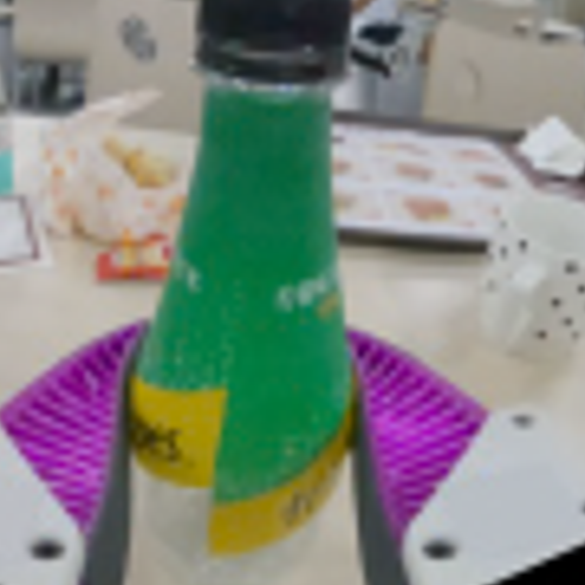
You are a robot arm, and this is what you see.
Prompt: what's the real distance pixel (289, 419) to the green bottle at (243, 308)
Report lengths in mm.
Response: 25 millimeters

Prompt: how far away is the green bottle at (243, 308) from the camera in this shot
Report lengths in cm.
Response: 10.1 centimeters

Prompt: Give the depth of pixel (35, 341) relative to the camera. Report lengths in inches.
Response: 11.8 inches

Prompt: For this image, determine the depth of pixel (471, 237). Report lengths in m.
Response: 0.446 meters

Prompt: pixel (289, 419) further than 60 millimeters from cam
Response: Yes

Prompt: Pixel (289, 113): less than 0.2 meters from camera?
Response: Yes

